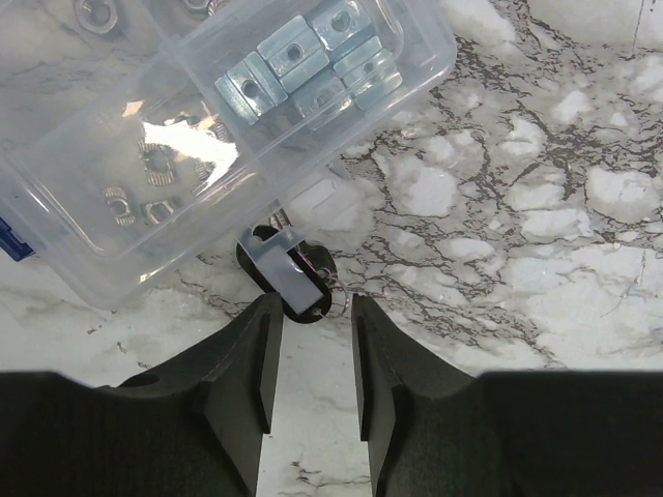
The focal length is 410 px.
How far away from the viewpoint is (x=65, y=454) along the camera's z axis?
3.8cm

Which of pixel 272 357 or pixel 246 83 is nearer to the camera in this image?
pixel 246 83

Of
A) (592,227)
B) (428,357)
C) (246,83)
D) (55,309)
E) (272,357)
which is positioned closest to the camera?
(428,357)

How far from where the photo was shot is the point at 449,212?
174mm

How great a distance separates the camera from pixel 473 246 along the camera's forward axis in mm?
180

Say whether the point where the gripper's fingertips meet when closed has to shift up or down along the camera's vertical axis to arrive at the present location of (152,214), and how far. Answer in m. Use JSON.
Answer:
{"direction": "up", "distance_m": 0.031}

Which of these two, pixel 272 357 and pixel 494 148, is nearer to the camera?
pixel 272 357

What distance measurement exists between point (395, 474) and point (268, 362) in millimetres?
68

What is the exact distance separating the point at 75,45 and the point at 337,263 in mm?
124

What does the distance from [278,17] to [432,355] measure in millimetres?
99

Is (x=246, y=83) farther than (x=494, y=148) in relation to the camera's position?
No

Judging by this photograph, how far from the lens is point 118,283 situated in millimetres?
125

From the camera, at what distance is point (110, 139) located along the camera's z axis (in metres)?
0.11

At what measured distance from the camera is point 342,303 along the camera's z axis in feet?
0.59

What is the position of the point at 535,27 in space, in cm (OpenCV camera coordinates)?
(7.9, -8.9, 15.8)

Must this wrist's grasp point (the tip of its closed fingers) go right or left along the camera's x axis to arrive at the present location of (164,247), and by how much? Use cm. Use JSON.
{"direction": "left", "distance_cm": 4.6}

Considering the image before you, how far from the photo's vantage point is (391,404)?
2.71 inches

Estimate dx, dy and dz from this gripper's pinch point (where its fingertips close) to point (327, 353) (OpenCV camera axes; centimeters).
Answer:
(0.3, 2.7, 3.6)

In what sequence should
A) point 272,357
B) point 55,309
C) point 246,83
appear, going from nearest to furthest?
point 246,83, point 272,357, point 55,309

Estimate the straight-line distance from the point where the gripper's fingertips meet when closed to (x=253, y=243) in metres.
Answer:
0.04

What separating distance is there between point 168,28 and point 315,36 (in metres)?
0.06

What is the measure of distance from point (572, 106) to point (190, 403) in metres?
0.18

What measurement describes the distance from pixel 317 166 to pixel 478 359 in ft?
0.42

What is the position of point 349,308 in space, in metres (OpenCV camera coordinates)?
(0.006, 0.024, 0.180)

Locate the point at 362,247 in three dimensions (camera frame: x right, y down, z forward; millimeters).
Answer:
(12, -2, 173)

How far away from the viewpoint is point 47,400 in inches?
1.38

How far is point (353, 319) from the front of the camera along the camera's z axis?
173mm
